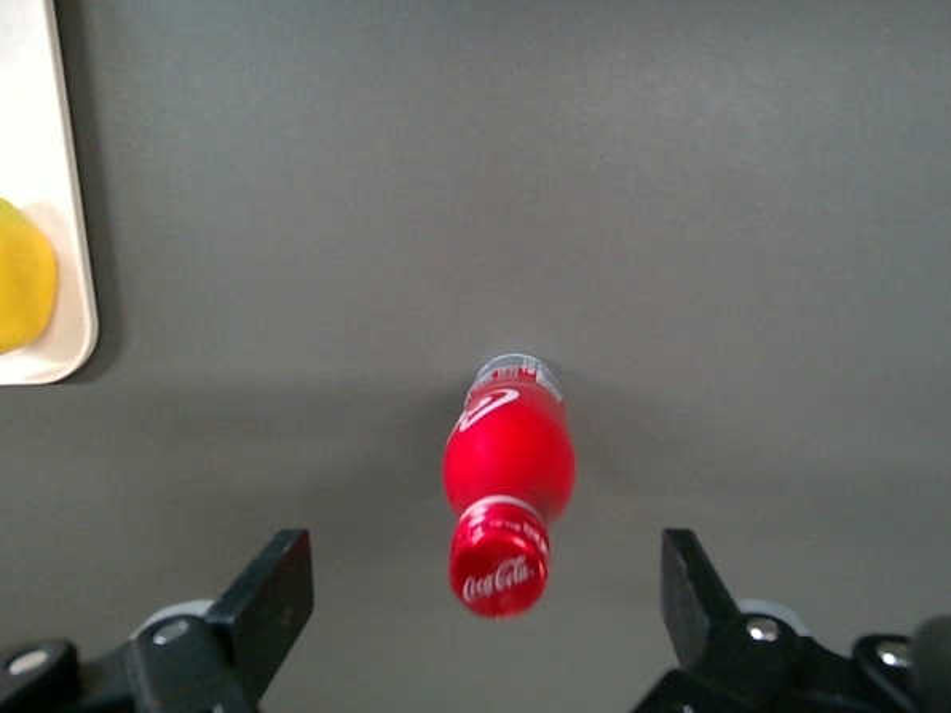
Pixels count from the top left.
After trading the spots of the bottle at pixel 508,458 and the yellow lemon at pixel 26,251, which way would the yellow lemon at pixel 26,251 have moved in the picture, left or right?
right

A list of the two items meant to run from right to left was accidentally written left to right. Which item heads that mistaken list, the yellow lemon at pixel 26,251 or the bottle at pixel 508,458?
the yellow lemon

If a robot cleared objects in order of distance from the camera, nearest first, would the yellow lemon at pixel 26,251 be cleared before the bottle at pixel 508,458?
no

If someone denied that the bottle at pixel 508,458 is nearer the camera than the yellow lemon at pixel 26,251, would they be right or wrong?
wrong

